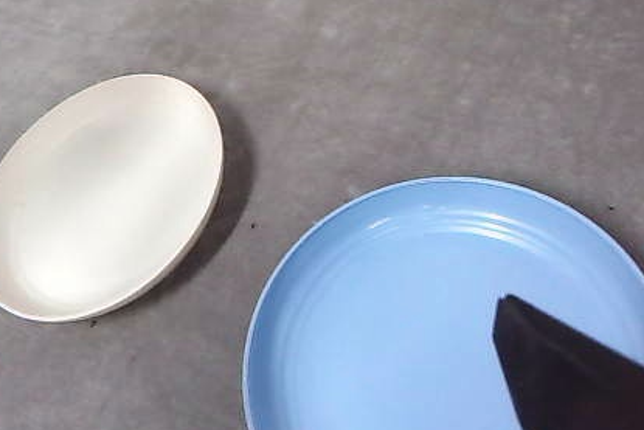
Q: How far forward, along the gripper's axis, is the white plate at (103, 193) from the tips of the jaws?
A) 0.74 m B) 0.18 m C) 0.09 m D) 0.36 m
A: D) 0.36 m
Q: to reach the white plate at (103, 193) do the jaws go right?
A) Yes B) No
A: B) No
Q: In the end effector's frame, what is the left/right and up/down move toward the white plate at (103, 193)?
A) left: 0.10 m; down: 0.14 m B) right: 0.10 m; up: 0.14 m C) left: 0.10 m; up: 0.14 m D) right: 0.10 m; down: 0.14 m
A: A) left: 0.10 m; down: 0.14 m
